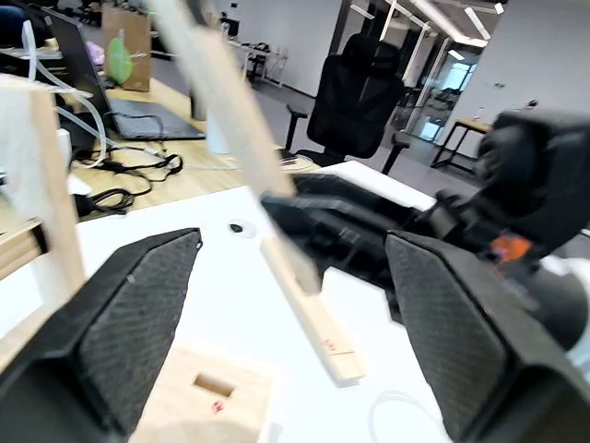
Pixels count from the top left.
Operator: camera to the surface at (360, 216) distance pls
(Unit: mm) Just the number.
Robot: 124
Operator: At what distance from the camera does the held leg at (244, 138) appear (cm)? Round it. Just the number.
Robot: 12
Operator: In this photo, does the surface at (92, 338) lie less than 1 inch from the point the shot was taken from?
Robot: Nope.
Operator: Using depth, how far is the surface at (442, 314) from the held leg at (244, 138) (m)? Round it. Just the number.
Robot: 0.10
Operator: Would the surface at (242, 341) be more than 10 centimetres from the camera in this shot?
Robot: Yep.
